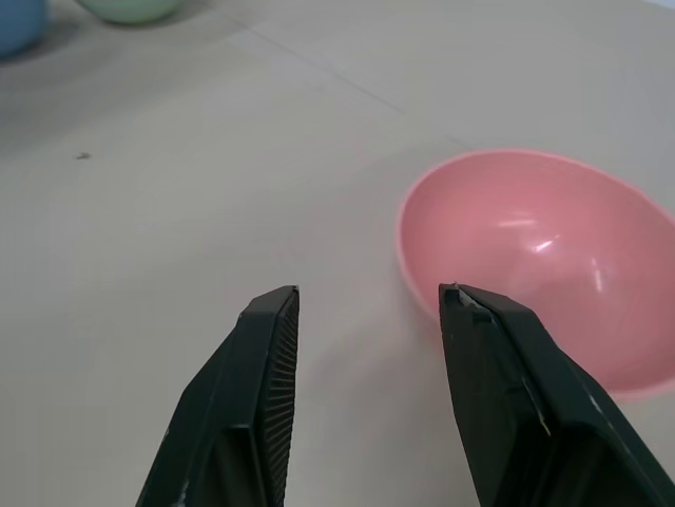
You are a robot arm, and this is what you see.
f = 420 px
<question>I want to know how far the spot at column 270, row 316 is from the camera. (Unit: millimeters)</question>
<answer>76</answer>
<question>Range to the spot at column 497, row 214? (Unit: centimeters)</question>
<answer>23.3</answer>
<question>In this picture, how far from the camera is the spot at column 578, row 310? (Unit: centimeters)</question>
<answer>21.1</answer>
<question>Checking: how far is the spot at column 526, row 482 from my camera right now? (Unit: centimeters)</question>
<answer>6.1</answer>
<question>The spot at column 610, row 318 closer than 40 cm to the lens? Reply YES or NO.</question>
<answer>YES</answer>
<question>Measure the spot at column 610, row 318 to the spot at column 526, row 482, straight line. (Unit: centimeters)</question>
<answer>17.7</answer>
